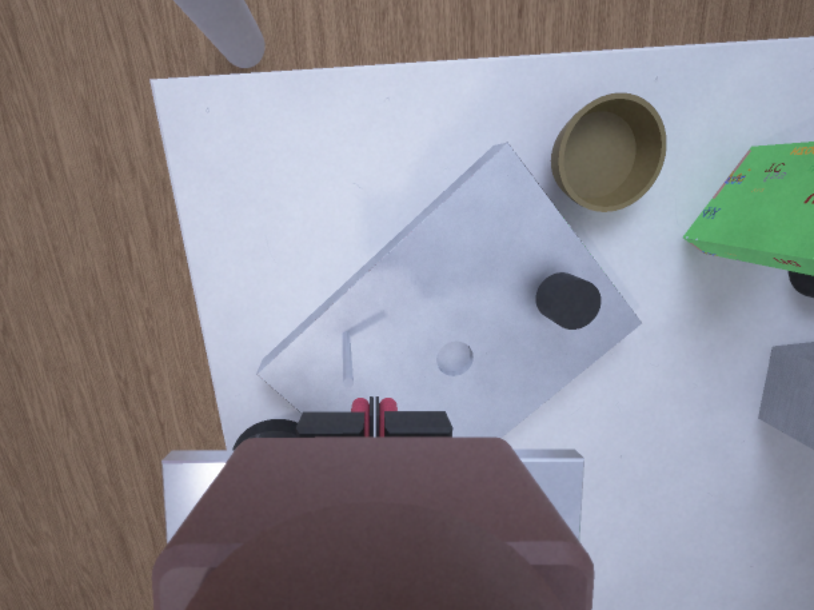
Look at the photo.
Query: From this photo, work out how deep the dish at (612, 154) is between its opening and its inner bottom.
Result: 1.6 cm
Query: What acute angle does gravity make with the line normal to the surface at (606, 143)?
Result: 0 degrees
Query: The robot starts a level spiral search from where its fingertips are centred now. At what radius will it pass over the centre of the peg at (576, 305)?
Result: 12.0 cm
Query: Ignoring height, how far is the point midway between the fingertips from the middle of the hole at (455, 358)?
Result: 6.3 cm
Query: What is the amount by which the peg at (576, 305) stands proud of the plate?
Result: 2.0 cm
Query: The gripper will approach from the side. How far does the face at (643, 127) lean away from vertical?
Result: 15 degrees
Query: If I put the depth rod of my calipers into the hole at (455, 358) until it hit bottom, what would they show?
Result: 0.7 cm
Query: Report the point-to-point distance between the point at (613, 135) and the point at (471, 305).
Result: 12.8 cm
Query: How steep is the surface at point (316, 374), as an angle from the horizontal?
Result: 0 degrees
